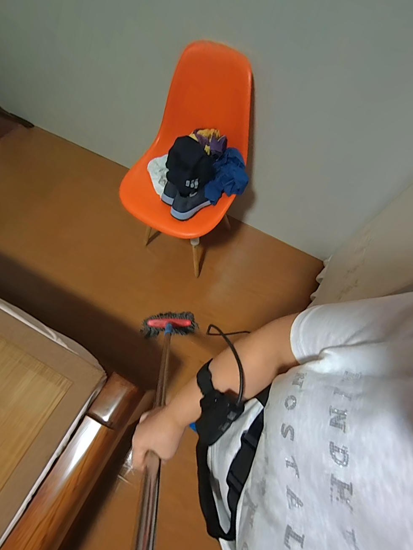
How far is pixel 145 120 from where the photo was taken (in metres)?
1.414

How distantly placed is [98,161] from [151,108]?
596 mm

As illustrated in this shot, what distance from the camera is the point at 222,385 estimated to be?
1.141 feet

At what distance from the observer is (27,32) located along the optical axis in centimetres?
113.8

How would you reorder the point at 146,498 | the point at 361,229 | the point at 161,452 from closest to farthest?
1. the point at 146,498
2. the point at 161,452
3. the point at 361,229

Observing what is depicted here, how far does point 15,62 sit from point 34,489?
189.2 centimetres

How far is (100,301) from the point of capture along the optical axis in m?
1.201

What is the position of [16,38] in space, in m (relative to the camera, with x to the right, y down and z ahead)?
(-0.915, -1.139, 1.177)

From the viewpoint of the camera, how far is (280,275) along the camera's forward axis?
141.3 centimetres

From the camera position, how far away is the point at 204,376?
14.48 inches

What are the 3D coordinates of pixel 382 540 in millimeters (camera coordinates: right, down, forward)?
(100, 151, 139)

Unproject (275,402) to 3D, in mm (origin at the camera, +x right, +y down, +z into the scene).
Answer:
(65, 120, 231)

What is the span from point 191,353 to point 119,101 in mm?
1424

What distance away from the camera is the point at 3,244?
1.492 meters

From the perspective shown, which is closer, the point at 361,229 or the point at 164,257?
the point at 361,229

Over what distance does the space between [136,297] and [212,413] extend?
101.7 centimetres

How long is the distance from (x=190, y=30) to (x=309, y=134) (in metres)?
0.594

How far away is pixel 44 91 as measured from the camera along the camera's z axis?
1.417 metres

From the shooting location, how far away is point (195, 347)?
121.3cm

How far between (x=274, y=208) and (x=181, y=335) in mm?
900

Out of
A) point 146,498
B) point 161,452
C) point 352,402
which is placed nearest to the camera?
point 352,402

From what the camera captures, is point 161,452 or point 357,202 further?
point 357,202
